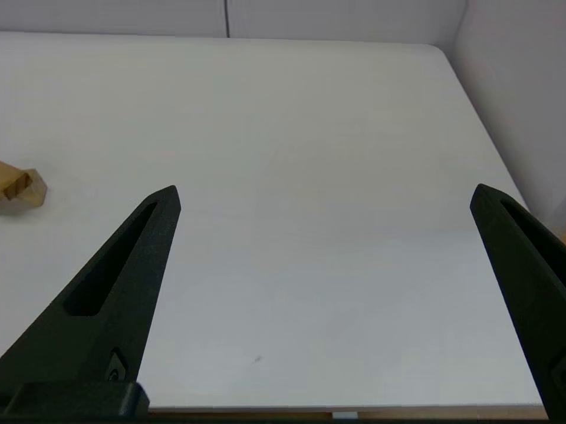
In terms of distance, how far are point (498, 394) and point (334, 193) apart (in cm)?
23.7

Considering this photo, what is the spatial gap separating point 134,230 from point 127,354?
3.4 cm

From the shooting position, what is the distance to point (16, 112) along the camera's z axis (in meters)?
0.502

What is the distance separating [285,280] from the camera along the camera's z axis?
348 mm

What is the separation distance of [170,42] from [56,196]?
36.0 centimetres

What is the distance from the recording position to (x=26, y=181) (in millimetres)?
381

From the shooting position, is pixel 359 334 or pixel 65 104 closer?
pixel 359 334

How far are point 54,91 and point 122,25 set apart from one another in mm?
183

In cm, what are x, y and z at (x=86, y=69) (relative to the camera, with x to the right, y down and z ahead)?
(-29.6, -21.5, 57.6)

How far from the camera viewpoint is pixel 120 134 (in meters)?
0.478

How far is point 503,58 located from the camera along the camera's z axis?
1.668ft

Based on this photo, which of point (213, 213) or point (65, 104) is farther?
point (65, 104)

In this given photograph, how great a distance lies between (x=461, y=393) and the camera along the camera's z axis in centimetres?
28.7

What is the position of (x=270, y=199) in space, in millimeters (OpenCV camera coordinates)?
(-13, -13, 413)

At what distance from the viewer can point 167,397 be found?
28.0 cm

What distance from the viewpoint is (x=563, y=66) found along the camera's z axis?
399mm

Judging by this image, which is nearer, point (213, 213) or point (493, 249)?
point (493, 249)

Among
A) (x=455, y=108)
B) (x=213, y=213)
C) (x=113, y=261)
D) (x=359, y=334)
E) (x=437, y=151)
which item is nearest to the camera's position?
(x=113, y=261)

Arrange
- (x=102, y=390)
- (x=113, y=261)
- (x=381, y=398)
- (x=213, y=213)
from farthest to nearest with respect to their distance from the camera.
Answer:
(x=213, y=213) > (x=381, y=398) > (x=113, y=261) > (x=102, y=390)

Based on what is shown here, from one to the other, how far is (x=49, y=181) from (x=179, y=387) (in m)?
0.280

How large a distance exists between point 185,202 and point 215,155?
79 millimetres

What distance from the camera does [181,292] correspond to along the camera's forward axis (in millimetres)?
337

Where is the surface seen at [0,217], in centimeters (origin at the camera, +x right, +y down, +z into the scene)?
(-28.5, 0.6, 38.5)
